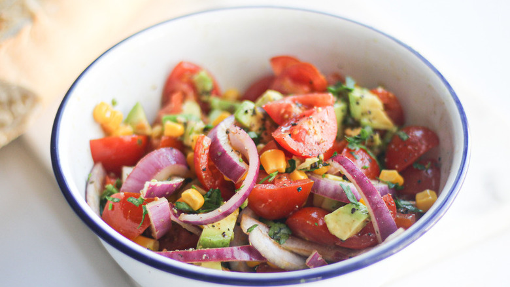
The Euclidean distance from the spot at pixel (178,135) to the salad at (261,168) measures 4.7 cm.
Seen from the camera, the cherry tomato half at (279,196) lies at a depth of 23.5 cm.
In the real scene, the sliced red onion at (303,244) and the spot at pixel (458,126) are separated by 7.5 cm, point to point.
The onion slice with purple edge at (216,254) is at a depth of 21.8 cm.
The onion slice with purple edge at (216,254) and the avocado chunk at (369,109) are 10.1 cm apart.
